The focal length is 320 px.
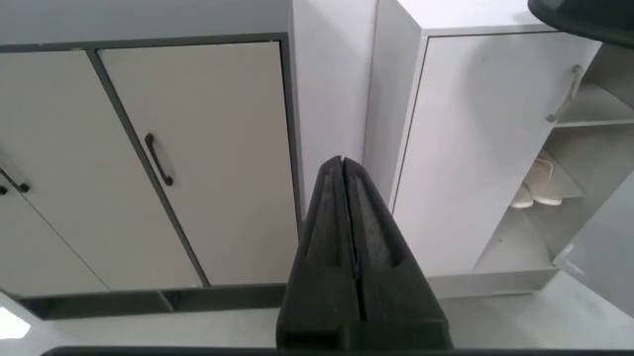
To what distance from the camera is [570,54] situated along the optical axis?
485 mm

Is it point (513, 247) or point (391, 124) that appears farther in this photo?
point (513, 247)

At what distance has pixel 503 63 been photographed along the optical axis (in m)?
0.489

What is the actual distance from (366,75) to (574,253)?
73.0cm

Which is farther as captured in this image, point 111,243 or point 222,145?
point 111,243

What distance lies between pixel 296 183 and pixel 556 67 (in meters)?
0.462

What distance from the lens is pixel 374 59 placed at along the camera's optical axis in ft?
2.456

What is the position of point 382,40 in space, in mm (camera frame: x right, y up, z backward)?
(141, 291, -668)

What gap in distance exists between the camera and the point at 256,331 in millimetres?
969

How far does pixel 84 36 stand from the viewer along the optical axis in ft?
1.490

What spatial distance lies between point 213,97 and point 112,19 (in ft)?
0.654

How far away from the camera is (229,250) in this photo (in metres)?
0.782

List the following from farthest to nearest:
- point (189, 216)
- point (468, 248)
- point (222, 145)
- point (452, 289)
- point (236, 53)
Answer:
1. point (452, 289)
2. point (468, 248)
3. point (189, 216)
4. point (222, 145)
5. point (236, 53)

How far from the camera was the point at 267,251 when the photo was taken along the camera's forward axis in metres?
0.791

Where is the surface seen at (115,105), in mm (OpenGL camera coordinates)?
(-308, 119, -508)

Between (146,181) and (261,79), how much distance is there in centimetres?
31.3

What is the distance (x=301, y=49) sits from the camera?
0.761 m

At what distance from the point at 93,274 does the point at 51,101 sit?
1.716 ft

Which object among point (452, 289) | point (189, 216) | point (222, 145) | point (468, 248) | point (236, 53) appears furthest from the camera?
point (452, 289)

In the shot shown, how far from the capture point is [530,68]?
49.7 cm

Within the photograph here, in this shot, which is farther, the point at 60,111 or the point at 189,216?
the point at 189,216

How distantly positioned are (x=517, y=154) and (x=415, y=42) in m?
0.315

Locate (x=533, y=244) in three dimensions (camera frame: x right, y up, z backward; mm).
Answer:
(668, -192, -989)
